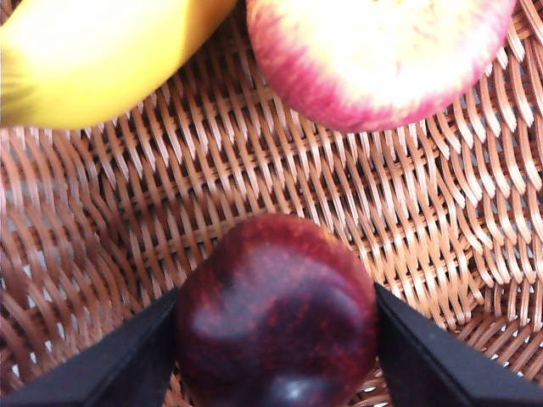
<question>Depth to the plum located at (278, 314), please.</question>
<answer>Depth: 9.1 cm.</answer>
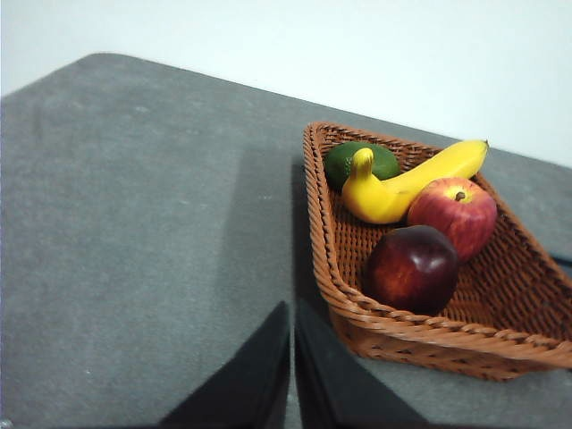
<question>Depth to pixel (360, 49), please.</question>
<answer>Depth: 66.8 cm.</answer>
